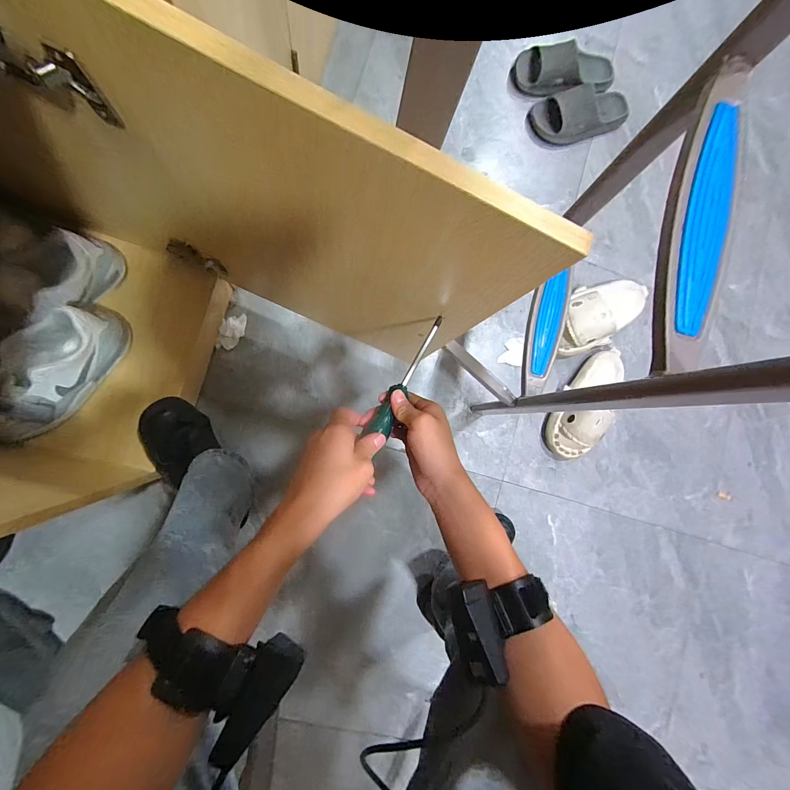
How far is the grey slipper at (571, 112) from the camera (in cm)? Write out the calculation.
Edges: (530, 130), (625, 99)
Actual size across the line of sight ≈ 25.4 cm
Size in the image = √((625 - 530)² + (130 - 99)²) = 100 px
Focal length ≈ 350 px
Depth = focal length × actual size / size in the image = 350 × 25.4 / 100 = 88.9 cm
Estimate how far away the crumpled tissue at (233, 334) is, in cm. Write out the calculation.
Edges: (235, 314), (228, 350)
Actual size across the line of sight ≈ 7.8 cm
Size in the image = √((235 - 228)² + (350 - 314)²) = 37 px
Depth = focal length × actual size / size in the image = 350 × 7.8 / 37 = 73.8 cm
